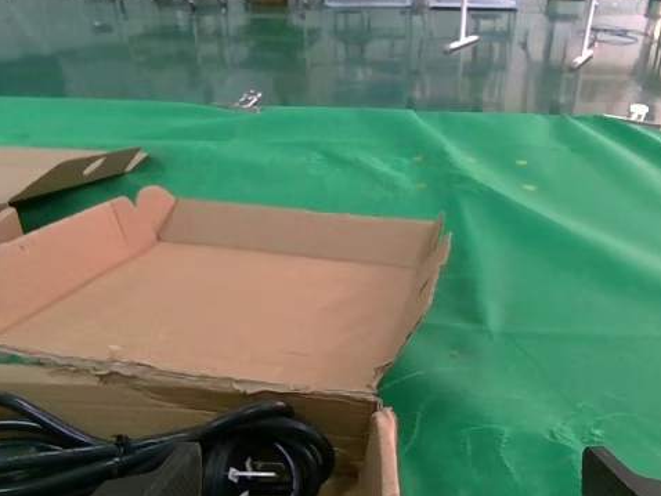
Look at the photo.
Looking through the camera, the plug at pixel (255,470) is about 263 mm away.
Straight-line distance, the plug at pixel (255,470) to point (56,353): 136 mm.
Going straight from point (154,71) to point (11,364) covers 3674 mm.
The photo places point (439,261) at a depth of 337 mm.
